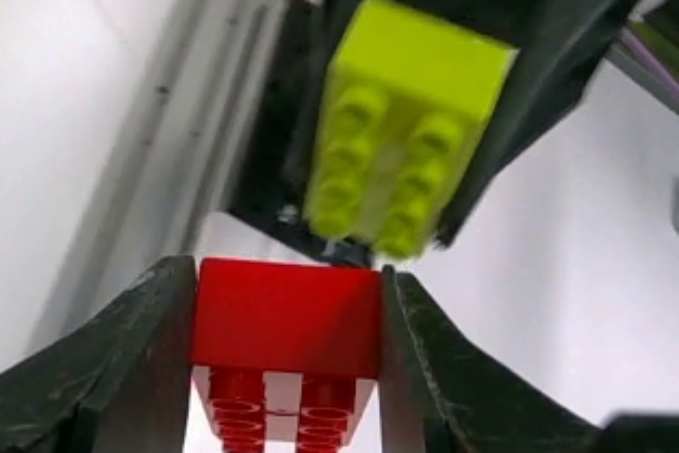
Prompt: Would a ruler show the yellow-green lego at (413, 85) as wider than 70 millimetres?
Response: no

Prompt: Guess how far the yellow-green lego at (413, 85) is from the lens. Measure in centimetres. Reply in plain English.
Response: The yellow-green lego at (413, 85) sits 16.4 centimetres from the camera.

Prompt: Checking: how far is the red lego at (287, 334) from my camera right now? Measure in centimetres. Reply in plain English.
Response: The red lego at (287, 334) lies at roughly 13.9 centimetres from the camera.

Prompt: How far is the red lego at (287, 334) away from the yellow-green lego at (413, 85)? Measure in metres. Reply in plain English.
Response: The straight-line distance between the red lego at (287, 334) and the yellow-green lego at (413, 85) is 0.055 metres.

